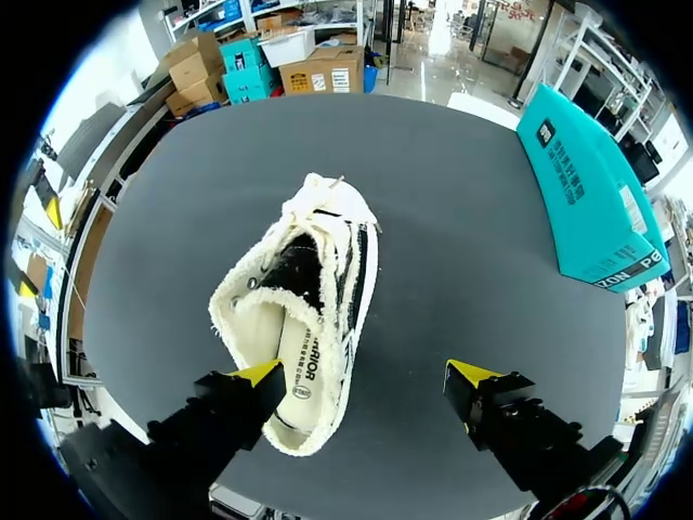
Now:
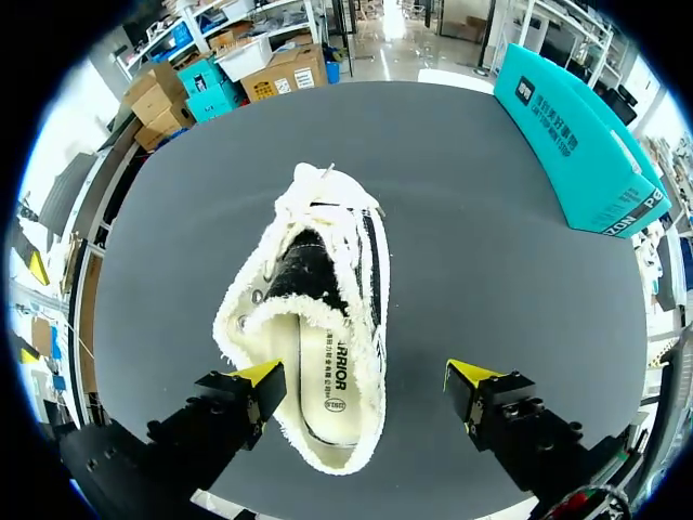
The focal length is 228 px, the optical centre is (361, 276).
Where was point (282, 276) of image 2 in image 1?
[275, 271]
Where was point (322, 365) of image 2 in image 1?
[297, 354]
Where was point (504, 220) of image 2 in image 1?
[495, 256]
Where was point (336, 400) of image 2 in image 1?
[303, 388]
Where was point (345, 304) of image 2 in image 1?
[322, 305]
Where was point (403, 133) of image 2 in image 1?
[419, 155]
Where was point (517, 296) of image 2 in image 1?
[492, 329]
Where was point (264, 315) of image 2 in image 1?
[254, 300]
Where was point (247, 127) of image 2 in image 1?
[275, 119]
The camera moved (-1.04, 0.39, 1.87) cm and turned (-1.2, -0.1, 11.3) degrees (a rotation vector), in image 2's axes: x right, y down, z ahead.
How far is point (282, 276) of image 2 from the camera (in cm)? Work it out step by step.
Same point in image 1: (275, 271)
Lens distortion: small
Without the rotation = (275, 271) rotated by (1.2, 0.1, -11.3) degrees = (276, 283)
Shift in y = 283 - 276 = 7 px, too small to triangulate
Depth by eye ≈ 11.1 cm
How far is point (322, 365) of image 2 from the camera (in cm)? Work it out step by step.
Same point in image 1: (297, 354)
Lens distortion: small
Without the rotation = (297, 354) rotated by (1.2, 0.1, -11.3) degrees = (314, 360)
Shift in x = 314 - 322 = -8 px, too small to triangulate
Depth by eye ≈ 16.7 cm
